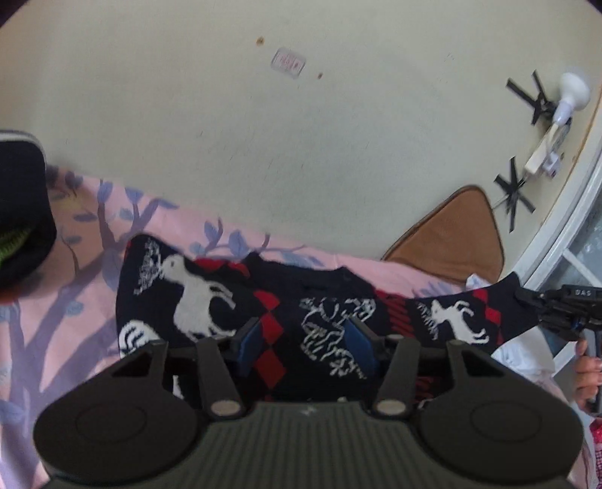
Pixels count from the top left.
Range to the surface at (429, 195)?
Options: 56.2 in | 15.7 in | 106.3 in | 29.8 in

15.7 in

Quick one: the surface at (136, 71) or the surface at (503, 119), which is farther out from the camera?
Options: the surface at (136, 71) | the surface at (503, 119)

the surface at (503, 119)

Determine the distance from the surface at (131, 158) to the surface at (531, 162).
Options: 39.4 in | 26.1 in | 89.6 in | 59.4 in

26.1 in

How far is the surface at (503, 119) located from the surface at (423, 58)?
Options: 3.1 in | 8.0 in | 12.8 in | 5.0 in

8.0 in

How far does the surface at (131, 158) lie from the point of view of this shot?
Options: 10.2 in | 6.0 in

10.2 in

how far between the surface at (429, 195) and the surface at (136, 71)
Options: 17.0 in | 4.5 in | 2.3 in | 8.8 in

17.0 in

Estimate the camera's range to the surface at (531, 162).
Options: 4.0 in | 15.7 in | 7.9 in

15.7 in

